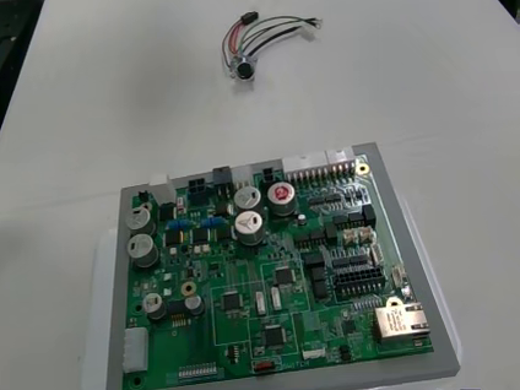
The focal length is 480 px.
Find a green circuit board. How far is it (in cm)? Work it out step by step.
Pixel: (324, 280)
Edge pixels: (128, 286), (398, 254)
Size in the image = √((398 - 128)² + (286 - 254)²) = 272 px
Actual size ≈ 16.9 cm
Distance from the camera = focal length · actual size / size in the image = 480 · 16.9 / 272 = 29.8 cm
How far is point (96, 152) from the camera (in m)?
0.61
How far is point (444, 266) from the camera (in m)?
0.42
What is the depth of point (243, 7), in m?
0.76
